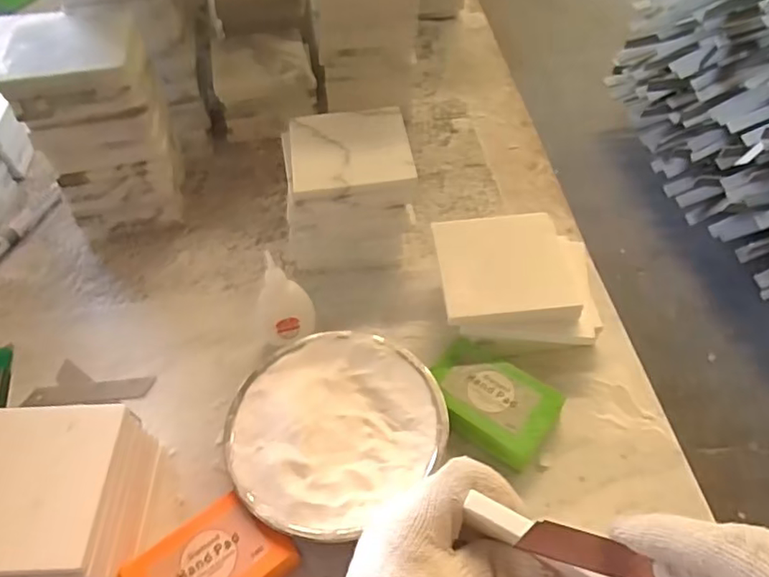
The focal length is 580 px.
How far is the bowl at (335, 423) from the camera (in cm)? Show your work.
Endpoints: (222, 436), (449, 436)
Physical span ≈ 16.4 cm
Span in pixels = 449 − 222 = 227 px
Distance from the camera = focal length × physical span ÷ span in pixels = 580 × 16.4 ÷ 227 = 41.9 cm
